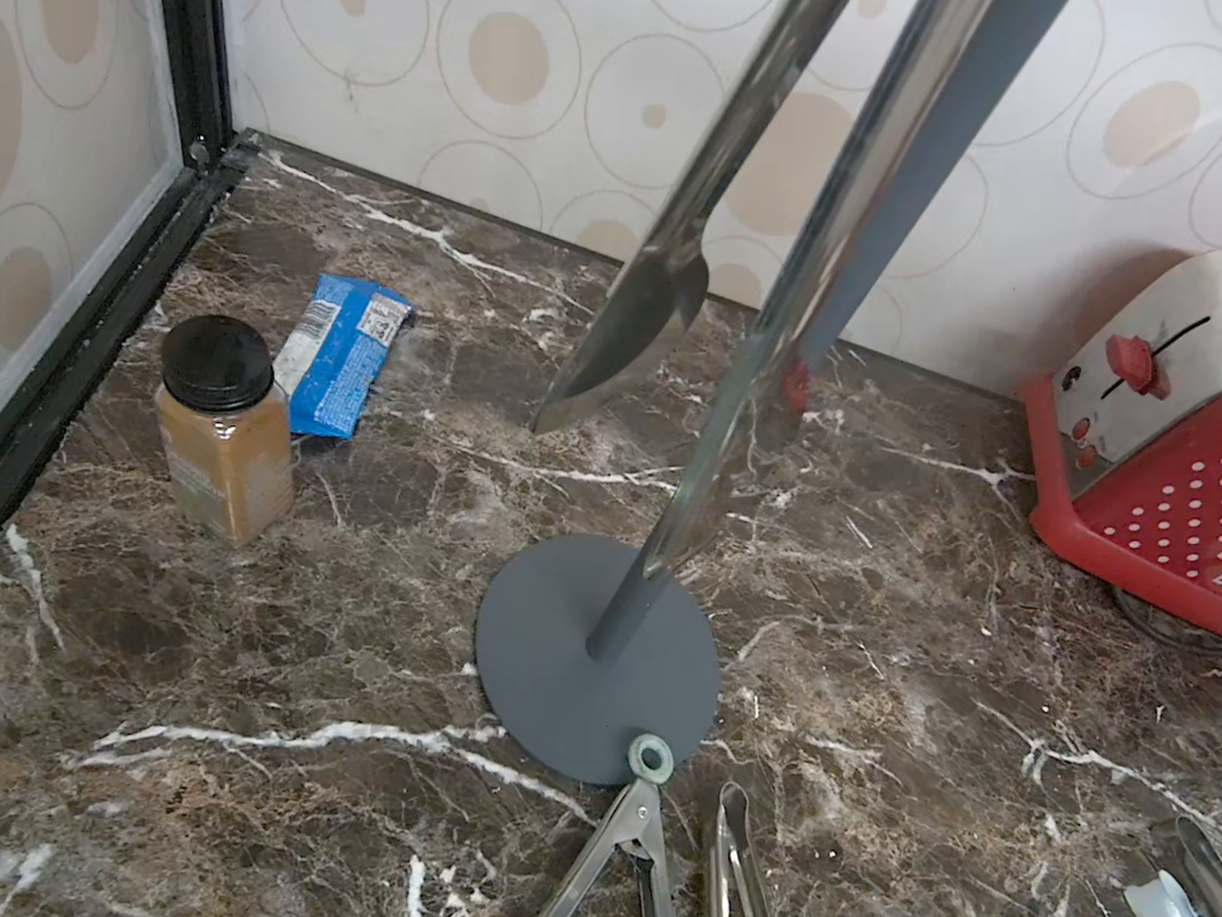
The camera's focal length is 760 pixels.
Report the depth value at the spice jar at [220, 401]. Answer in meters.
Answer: 0.316 meters.
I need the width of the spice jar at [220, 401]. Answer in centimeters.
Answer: 5.4 centimeters.
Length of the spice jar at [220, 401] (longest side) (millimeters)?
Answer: 105 millimeters.
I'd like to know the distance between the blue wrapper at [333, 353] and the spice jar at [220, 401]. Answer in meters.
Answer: 0.152 meters.
